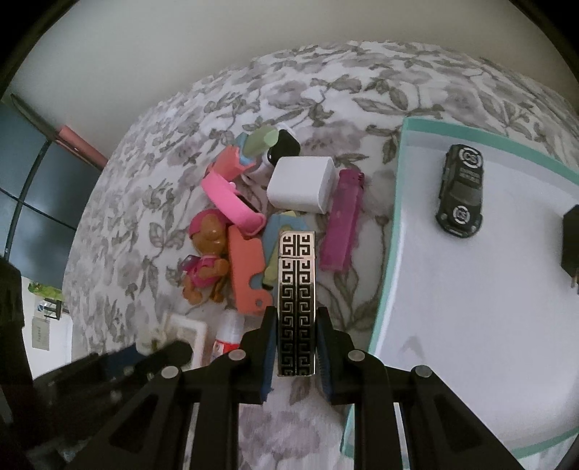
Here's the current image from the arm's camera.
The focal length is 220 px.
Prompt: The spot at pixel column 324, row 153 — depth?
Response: 185 mm

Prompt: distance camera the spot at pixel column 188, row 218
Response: 224 mm

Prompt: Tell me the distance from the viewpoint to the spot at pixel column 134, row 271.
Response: 240 mm

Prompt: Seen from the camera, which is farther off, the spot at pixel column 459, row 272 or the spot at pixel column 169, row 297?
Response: the spot at pixel column 169, row 297

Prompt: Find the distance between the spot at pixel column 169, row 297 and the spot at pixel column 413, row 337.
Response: 217 mm

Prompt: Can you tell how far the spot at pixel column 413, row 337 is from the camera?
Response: 117 mm

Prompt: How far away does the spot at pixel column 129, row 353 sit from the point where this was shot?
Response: 114 mm

